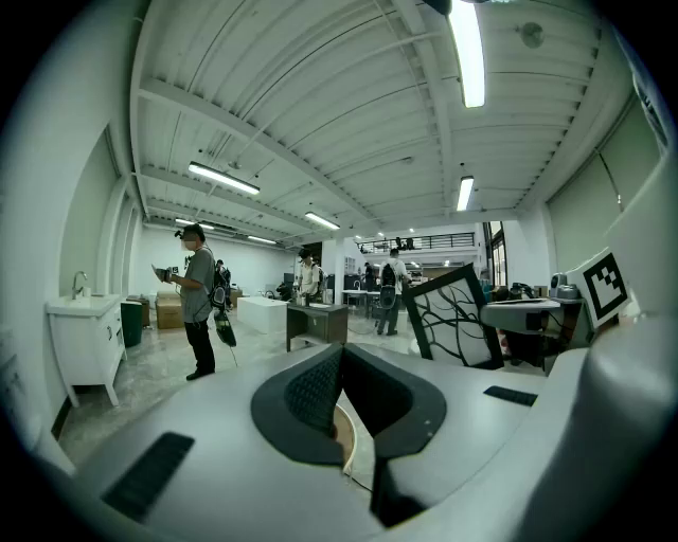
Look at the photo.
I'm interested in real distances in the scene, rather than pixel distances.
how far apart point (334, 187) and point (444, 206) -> 2.62 m
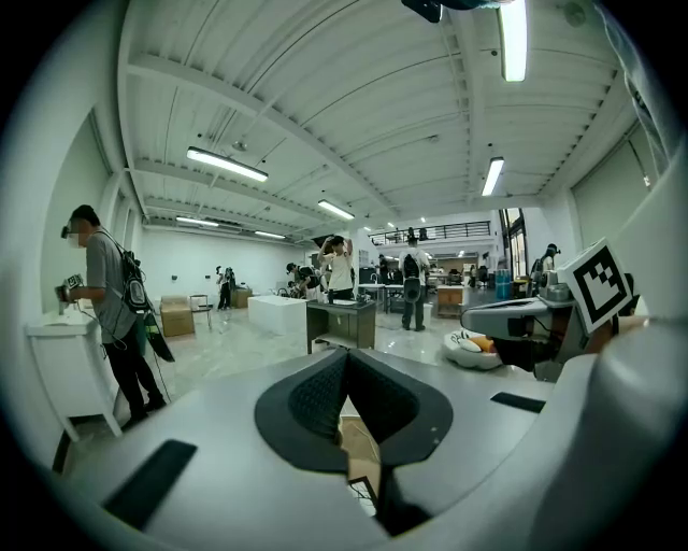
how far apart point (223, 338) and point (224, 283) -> 2.60 m
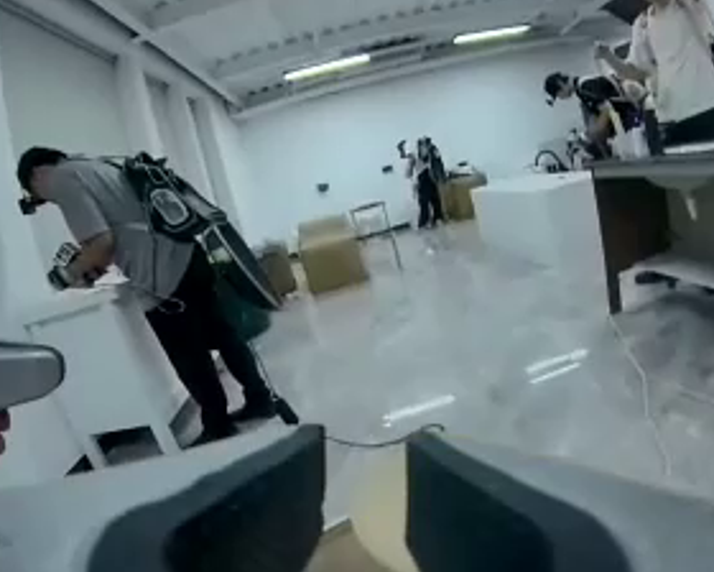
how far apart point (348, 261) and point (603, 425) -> 2.87 m
